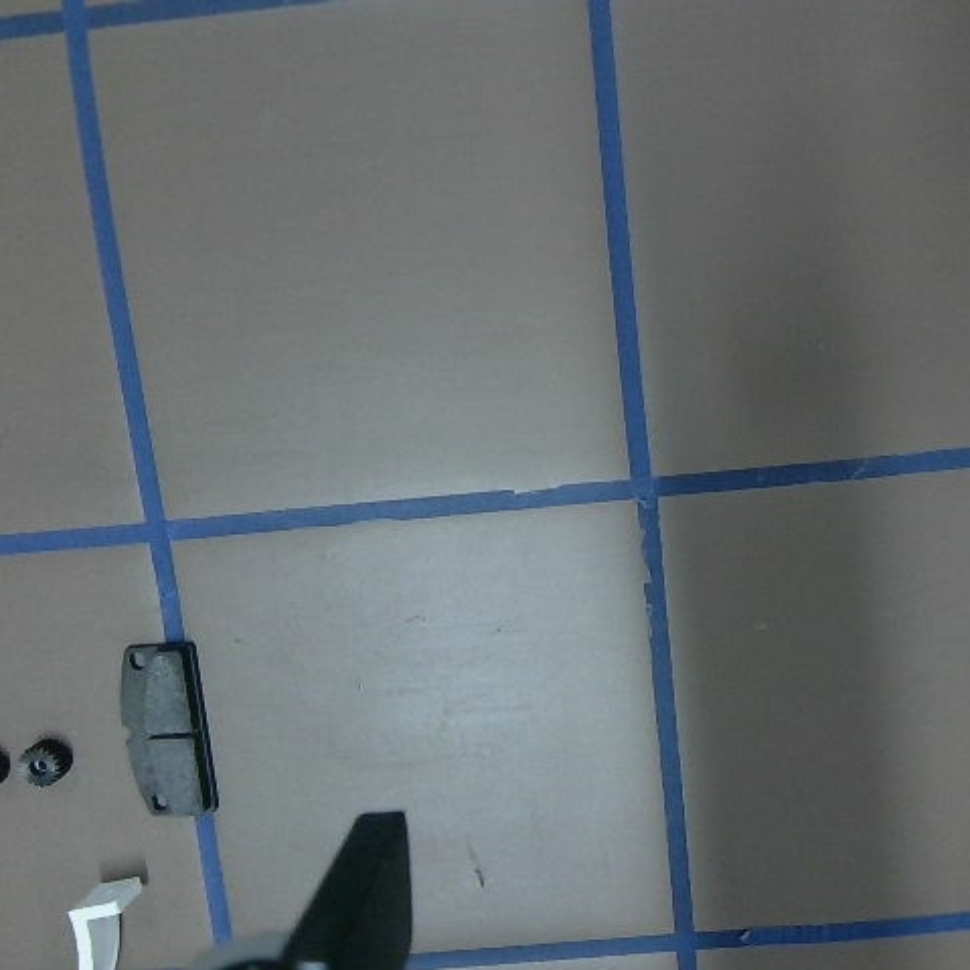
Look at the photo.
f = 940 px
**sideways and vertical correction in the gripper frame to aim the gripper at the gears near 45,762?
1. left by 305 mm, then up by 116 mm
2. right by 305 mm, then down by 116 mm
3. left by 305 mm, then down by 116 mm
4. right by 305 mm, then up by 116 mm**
3

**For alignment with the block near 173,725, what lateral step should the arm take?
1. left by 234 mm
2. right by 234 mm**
1

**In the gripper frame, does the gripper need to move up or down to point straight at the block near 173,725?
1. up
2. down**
2

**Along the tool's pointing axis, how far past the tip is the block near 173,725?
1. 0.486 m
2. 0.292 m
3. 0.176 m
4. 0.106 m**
2

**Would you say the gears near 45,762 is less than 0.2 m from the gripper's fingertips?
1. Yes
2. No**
2

